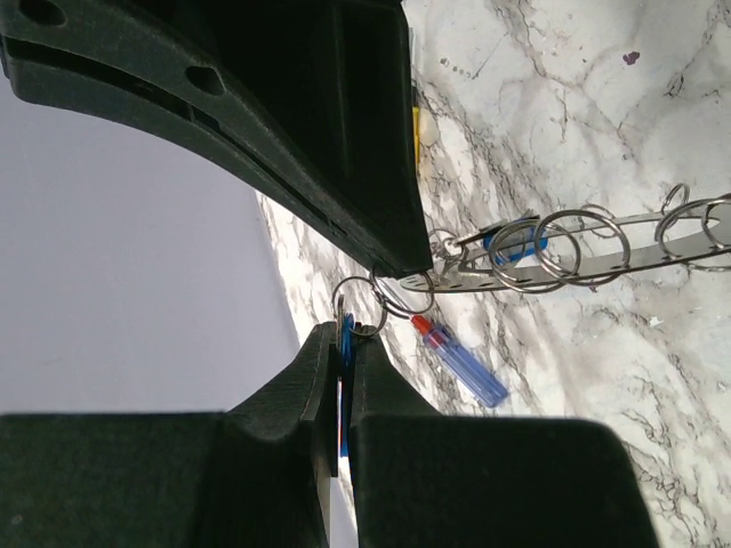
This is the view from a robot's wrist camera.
Q1. In this picture, how far from the camera is the spot at <637, 357>?
A) 189 mm
B) 862 mm
C) 314 mm
D) 520 mm
A1. C

Q2. What is the range offset of the spot at <679, 301> behind the spot at <370, 368>?
A) 185 mm
B) 321 mm
A2. A

Q3. Tell me the distance from the viewpoint to the spot at <183, 208>.
A) 359 mm
B) 681 mm
C) 100 mm
D) 190 mm
A3. B

Q4. Give me the depth of the spot at <522, 323>.
A) 177 mm
B) 828 mm
C) 383 mm
A4. C

Q5. Quick one: depth of the spot at <250, 400>?
A) 86 mm
B) 188 mm
C) 39 mm
D) 18 mm
A5. A

